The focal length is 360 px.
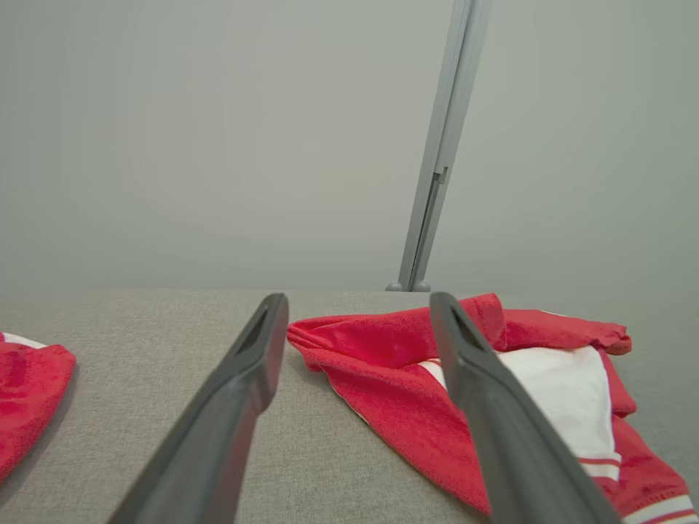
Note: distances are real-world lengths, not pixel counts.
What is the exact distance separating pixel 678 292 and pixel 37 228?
1505 millimetres

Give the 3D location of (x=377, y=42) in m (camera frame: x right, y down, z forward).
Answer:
(0.045, -0.357, 0.570)

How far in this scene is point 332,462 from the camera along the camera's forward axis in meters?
0.23

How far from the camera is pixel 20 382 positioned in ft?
0.76

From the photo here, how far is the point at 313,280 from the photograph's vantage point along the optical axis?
730 millimetres

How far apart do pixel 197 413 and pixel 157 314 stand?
0.34 m

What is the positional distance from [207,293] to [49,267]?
40.0cm

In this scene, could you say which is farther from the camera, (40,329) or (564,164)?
(564,164)

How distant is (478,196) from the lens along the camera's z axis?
727mm

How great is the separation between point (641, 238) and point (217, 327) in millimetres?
997

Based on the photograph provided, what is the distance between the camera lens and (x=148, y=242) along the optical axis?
639 mm

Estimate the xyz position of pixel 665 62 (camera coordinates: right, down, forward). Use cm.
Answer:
(64.5, -40.7, 66.9)

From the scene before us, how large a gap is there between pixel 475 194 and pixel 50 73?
2.403 feet

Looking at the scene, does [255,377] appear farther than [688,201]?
No

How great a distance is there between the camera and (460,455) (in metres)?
0.22

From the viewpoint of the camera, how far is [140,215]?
615 millimetres

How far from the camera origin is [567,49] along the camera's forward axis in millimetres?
630

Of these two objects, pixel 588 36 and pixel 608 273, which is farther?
pixel 608 273

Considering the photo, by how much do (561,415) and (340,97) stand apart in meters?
0.55

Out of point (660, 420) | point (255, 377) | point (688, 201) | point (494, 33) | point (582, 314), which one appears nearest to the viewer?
point (255, 377)

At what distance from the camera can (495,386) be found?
0.07 metres

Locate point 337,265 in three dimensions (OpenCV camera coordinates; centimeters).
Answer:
(-2.5, 0.7, 72.7)

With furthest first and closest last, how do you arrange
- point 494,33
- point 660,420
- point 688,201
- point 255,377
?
point 688,201 > point 494,33 > point 660,420 > point 255,377
